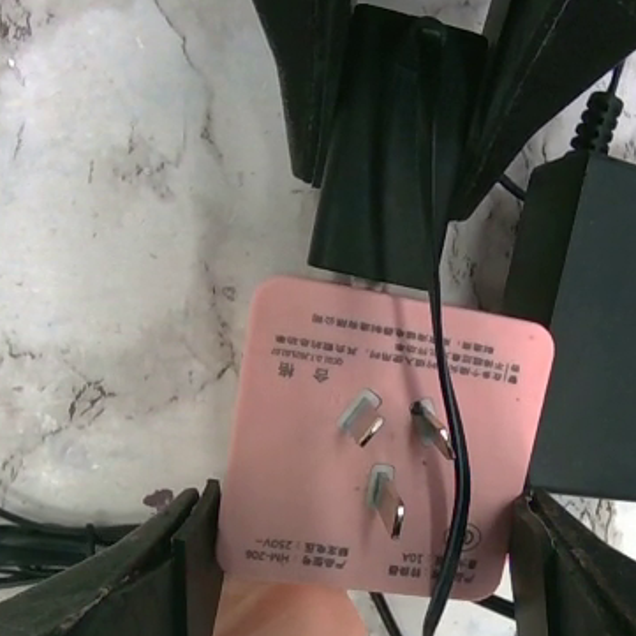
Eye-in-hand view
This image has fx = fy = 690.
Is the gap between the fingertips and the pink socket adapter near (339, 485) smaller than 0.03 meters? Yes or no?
yes

